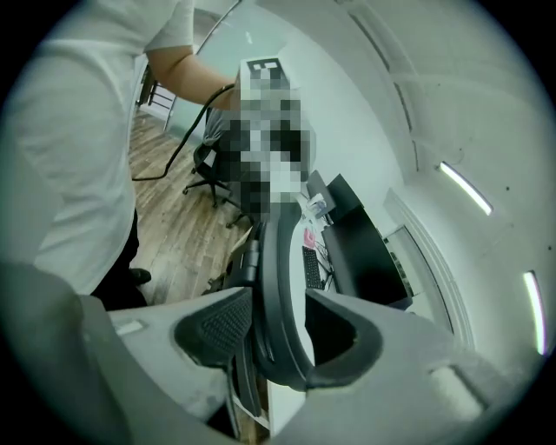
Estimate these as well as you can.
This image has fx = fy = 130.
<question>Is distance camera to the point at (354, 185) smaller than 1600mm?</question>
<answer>No</answer>
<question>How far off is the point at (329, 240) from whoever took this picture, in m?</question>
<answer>0.959m</answer>
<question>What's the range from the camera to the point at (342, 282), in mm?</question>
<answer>763mm</answer>
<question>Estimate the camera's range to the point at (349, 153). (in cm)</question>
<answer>244.7cm</answer>
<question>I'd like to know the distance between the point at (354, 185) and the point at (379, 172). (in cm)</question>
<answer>76.2cm</answer>
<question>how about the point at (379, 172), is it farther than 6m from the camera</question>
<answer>No</answer>
